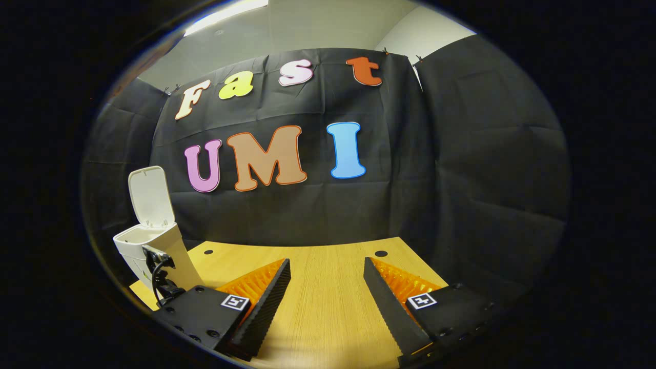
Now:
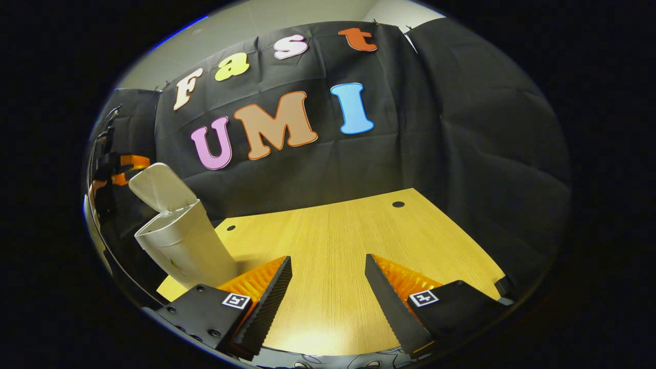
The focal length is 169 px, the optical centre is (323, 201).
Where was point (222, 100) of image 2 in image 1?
[220, 121]
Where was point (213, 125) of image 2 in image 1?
[206, 146]
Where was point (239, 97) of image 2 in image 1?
[236, 121]
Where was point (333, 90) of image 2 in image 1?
[329, 128]
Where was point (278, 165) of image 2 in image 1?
[263, 200]
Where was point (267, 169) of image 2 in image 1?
[252, 202]
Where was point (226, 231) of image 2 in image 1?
[203, 254]
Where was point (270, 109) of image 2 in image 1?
[264, 141]
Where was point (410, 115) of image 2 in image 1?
[405, 161]
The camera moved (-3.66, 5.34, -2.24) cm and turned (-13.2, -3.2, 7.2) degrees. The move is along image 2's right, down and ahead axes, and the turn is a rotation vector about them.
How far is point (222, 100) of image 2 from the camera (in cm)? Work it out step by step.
Match in image 1: (220, 121)
Lens distortion: too large to triangulate
Depth by eye ≈ 63.5 cm
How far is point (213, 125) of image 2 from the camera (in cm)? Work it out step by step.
Match in image 1: (206, 146)
Lens distortion: too large to triangulate
Depth by eye ≈ 68.9 cm
